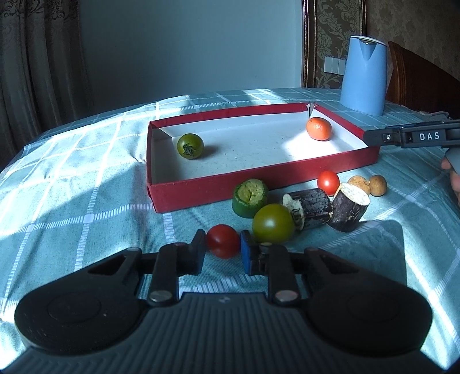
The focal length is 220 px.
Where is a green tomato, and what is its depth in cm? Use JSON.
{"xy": [273, 225], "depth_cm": 15.0}
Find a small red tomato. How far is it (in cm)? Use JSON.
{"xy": [328, 179], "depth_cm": 20.8}
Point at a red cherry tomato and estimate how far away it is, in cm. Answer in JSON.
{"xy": [222, 239], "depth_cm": 14.0}
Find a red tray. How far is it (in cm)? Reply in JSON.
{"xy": [266, 143], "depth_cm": 31.5}
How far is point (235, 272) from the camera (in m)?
0.15
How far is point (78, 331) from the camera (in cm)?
3.6
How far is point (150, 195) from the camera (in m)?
0.19
